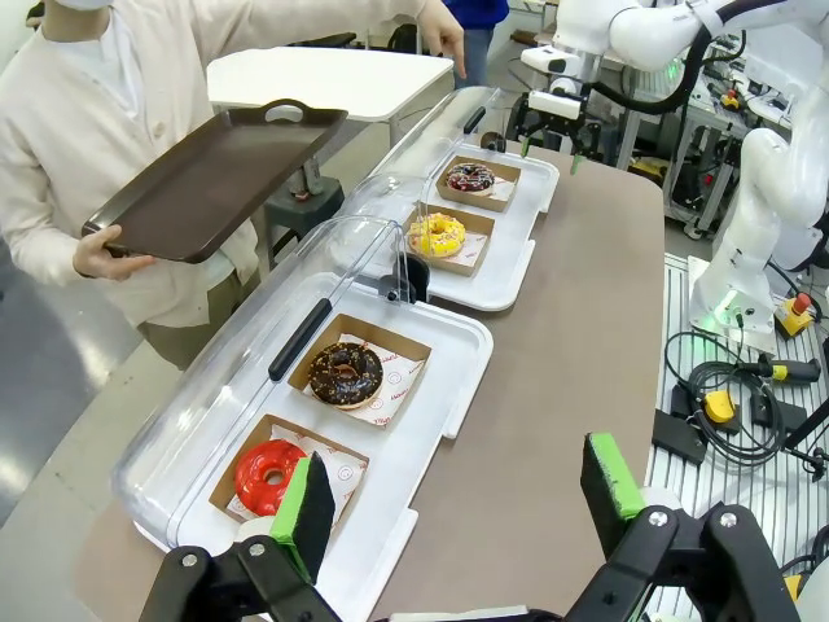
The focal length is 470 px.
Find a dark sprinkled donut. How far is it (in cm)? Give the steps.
Pixel: (346, 372)
Opposite edges: (310, 375), (382, 375)
Size in the image = 382 − 310 = 72 px
Actual size ≈ 9.1 cm
Depth = focal length × actual size ÷ size in the image = 470 × 9.1 ÷ 72 = 59.4 cm
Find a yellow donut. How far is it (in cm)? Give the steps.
Pixel: (435, 236)
Opposite edges: (411, 227), (463, 244)
Size in the image = √((463 − 411)² + (244 − 227)²) = 55 px
Actual size ≈ 8.9 cm
Depth = focal length × actual size ÷ size in the image = 470 × 8.9 ÷ 55 = 76.1 cm
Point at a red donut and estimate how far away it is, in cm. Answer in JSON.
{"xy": [268, 459], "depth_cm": 49.1}
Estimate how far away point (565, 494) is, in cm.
50.6
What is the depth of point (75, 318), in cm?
182.4
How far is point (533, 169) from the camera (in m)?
0.937
